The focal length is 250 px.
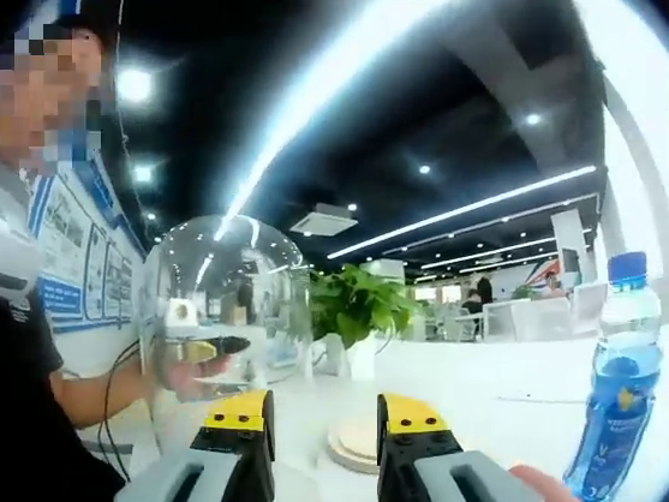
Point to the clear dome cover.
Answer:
(224, 300)

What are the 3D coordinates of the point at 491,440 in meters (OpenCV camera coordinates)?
(0.206, 0.236, 0.212)

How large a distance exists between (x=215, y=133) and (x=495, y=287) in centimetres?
558.5

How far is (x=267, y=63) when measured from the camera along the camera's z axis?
1691 mm

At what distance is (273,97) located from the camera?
2074 mm

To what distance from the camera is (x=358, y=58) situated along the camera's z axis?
65.35 inches

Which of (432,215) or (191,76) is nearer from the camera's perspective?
(191,76)

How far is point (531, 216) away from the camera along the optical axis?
3790 mm

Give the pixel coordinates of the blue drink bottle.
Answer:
[615, 384]

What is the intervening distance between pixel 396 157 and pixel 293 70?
1.696m

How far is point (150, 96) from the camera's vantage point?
1675 mm

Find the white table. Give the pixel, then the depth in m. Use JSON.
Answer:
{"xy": [500, 396], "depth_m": 0.345}

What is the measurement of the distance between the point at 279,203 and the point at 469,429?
4050 millimetres

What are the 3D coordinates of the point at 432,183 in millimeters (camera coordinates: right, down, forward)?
(1410, -994, 3401)

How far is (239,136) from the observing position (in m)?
2.512

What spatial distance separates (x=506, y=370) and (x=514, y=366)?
4.2 centimetres

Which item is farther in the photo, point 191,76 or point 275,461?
point 191,76

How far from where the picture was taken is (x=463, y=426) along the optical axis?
27.2cm

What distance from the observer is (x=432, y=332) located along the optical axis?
4.624 meters

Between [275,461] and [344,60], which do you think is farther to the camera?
[344,60]
